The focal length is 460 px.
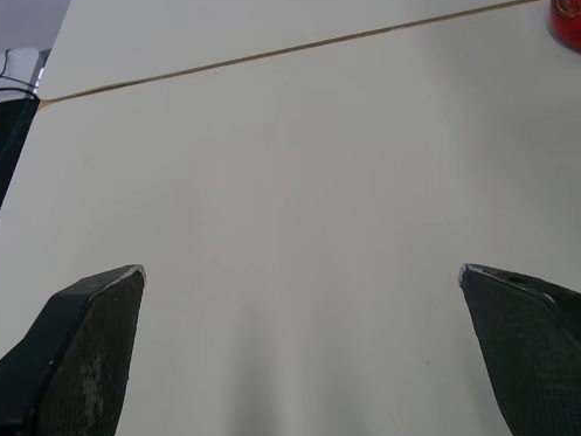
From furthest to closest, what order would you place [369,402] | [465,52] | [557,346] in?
[465,52] > [369,402] > [557,346]

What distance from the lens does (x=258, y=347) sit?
0.169 metres

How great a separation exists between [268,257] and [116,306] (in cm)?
11.2

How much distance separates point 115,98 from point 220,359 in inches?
7.58

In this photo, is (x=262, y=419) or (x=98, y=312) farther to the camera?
(x=262, y=419)

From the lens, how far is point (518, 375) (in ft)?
0.267

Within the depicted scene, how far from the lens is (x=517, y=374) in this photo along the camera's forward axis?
0.082 m

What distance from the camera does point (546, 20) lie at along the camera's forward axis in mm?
254

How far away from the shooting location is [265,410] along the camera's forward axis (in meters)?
0.156

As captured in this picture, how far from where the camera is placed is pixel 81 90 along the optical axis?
0.299 metres

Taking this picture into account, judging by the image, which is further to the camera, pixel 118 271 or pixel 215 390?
pixel 215 390

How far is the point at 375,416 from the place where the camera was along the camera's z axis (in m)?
0.148

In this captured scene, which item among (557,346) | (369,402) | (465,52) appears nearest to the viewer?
(557,346)

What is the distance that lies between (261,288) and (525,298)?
0.117 metres

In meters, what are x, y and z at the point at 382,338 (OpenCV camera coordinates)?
(0.032, 0.043, 0.163)

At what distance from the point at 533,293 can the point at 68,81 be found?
31.9 cm

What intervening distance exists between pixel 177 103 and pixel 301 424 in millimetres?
194

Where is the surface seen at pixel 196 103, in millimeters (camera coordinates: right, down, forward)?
(-54, -66, 266)

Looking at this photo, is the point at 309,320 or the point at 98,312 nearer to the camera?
the point at 98,312

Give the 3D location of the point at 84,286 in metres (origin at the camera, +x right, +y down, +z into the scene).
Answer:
(-0.037, 0.012, 0.081)

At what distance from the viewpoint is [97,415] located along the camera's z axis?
70 mm

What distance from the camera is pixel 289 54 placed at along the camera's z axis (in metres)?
0.278
